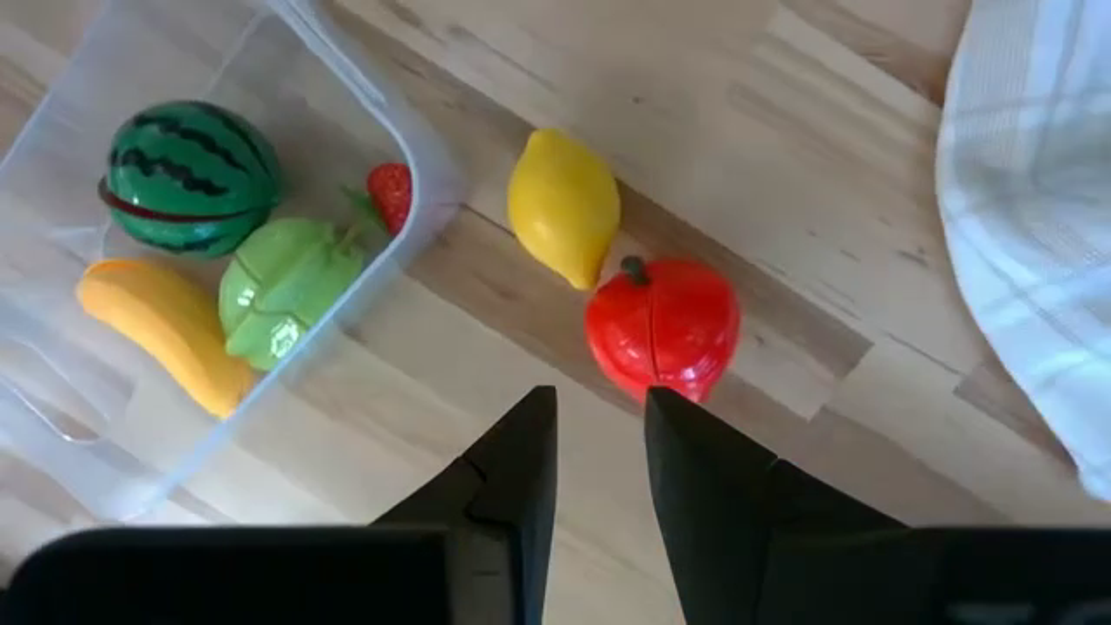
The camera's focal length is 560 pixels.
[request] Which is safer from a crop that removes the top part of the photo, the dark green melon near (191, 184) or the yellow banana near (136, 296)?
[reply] The yellow banana
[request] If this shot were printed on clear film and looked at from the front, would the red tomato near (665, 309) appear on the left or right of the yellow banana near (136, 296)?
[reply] Right
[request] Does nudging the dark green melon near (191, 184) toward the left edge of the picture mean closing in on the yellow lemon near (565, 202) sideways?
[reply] No
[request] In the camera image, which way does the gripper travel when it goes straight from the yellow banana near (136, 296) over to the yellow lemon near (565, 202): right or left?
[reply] Right
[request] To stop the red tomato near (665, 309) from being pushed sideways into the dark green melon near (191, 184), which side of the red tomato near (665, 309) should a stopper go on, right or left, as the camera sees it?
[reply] Left
